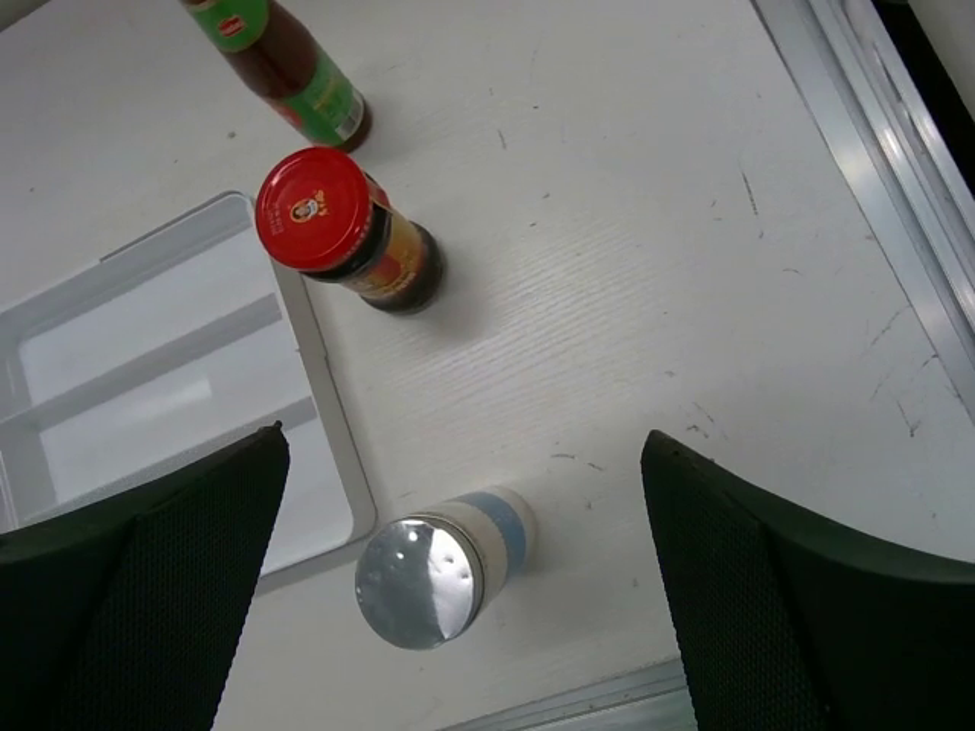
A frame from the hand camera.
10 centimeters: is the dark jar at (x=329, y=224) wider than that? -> no
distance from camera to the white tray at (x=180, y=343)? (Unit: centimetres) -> 47.1 centimeters
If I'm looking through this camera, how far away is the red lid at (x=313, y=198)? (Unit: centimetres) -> 30.9 centimeters
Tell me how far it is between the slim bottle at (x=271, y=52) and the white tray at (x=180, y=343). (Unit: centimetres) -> 23.6 centimeters
